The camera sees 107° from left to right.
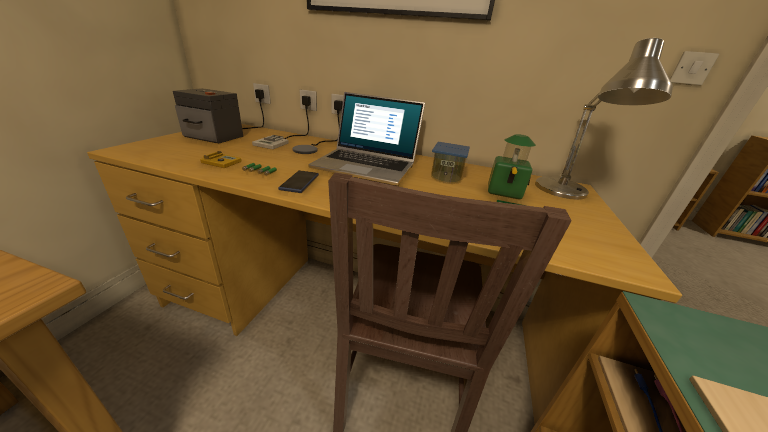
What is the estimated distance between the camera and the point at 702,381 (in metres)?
0.371

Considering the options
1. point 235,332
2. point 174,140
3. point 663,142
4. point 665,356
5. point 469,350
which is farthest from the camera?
point 235,332

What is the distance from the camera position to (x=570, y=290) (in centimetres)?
100.0

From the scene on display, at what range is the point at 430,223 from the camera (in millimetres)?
501

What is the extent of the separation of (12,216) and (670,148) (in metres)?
2.263

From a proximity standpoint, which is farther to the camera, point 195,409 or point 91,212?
point 91,212

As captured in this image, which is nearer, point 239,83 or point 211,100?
point 211,100

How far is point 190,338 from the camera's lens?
1.222 meters

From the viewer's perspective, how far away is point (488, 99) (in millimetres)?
1087

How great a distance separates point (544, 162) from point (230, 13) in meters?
1.468

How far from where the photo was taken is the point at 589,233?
2.503 feet

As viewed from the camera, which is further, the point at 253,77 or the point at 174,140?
the point at 253,77

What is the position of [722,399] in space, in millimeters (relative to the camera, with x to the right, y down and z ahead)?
(416, 226, 352)

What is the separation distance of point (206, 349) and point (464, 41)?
5.147 feet

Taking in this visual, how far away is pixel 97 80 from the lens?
1114 mm

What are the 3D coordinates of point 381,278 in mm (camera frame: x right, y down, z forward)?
(-9, 213, 977)

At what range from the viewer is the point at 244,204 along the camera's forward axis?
111.1 cm

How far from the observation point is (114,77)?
116.2 centimetres

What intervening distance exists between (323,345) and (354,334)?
0.560 metres

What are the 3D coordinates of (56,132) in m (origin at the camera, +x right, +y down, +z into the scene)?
(-1.185, -0.302, 1.037)

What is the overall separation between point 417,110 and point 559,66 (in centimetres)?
49.6

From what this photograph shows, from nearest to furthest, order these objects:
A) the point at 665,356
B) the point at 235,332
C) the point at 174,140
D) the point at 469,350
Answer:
the point at 665,356, the point at 469,350, the point at 174,140, the point at 235,332

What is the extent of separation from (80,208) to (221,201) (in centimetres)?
67.0
